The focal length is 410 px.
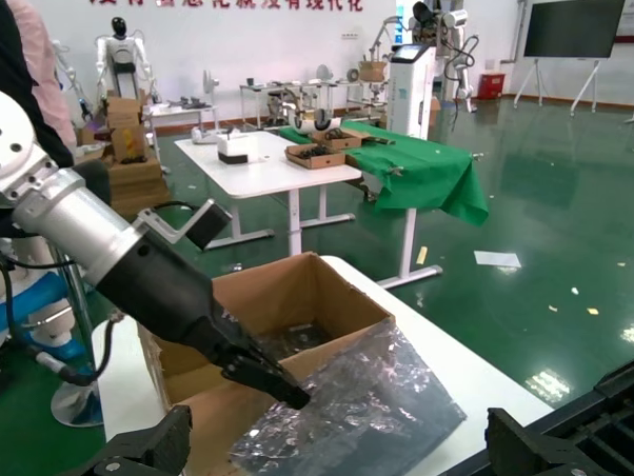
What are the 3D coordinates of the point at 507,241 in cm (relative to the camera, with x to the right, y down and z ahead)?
(129.7, 2.6, 281.5)

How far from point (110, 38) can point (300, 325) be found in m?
5.53

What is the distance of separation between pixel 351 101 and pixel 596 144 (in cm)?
354.1

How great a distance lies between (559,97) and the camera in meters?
7.48

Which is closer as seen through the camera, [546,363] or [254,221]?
[546,363]

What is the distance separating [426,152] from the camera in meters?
2.09

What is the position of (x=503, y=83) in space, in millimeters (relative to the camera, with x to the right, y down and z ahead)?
(3779, -3121, 8332)

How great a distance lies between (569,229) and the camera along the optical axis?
2.99 meters

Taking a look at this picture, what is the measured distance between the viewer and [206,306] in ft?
1.16

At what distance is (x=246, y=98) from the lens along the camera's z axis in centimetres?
666.6

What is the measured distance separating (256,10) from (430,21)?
412.8cm

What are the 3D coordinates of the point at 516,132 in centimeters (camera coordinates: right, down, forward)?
(302.0, -160.2, 624.1)

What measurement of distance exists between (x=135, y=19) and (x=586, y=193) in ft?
19.57

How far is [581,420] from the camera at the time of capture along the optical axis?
445 mm

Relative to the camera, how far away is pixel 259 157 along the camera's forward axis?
81.00 inches

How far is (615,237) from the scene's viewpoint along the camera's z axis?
9.361 feet

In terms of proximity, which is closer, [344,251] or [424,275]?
[424,275]

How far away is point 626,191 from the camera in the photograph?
3.77m

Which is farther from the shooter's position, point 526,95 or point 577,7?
point 526,95

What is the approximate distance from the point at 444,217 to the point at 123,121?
2.63 m

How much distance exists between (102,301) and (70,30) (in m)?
4.92

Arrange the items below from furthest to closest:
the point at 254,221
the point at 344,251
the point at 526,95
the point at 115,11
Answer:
the point at 526,95 → the point at 115,11 → the point at 254,221 → the point at 344,251

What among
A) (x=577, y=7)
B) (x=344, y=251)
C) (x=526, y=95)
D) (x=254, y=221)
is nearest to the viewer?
(x=344, y=251)
